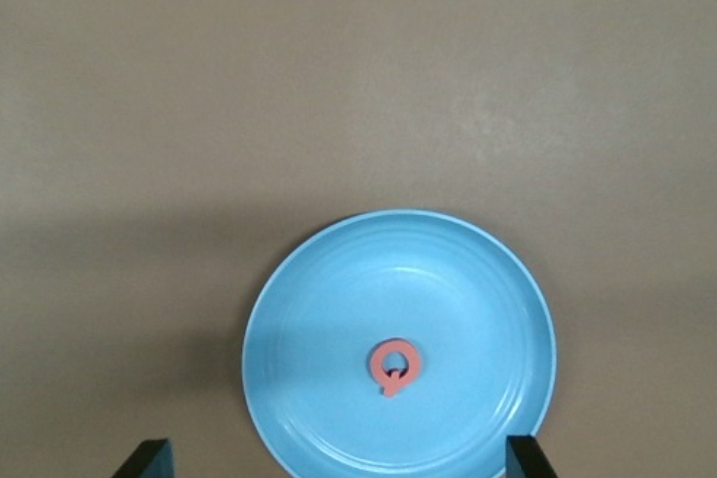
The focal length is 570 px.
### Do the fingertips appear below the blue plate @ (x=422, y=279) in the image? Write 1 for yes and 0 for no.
1.

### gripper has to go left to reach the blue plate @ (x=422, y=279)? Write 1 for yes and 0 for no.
0

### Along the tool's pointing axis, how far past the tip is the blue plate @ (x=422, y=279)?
Close to 0.20 meters.

